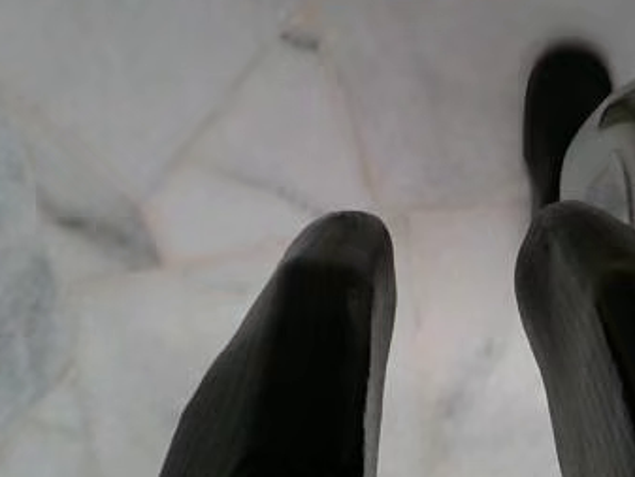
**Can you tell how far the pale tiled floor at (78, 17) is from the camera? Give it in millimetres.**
672 millimetres.

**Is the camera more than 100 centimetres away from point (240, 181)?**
Nope.

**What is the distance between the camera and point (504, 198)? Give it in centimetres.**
63.8 centimetres.

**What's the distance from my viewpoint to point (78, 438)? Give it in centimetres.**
78.1 centimetres.

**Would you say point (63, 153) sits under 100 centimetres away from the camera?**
Yep.

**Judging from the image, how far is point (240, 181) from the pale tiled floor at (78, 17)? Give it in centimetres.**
19.7 centimetres.

